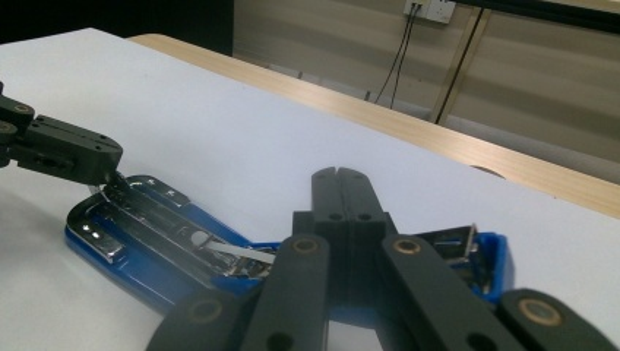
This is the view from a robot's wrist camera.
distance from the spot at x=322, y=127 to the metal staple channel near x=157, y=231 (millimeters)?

Roughly 184 mm in a straight line.

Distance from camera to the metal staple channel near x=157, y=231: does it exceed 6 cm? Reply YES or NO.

YES

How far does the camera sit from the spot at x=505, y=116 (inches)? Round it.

Around 49 in.

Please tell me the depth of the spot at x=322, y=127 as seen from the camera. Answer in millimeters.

300 mm from the camera.

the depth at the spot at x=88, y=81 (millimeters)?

Looks like 323 mm.

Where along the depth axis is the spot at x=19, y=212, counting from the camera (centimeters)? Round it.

Maybe 19 cm.

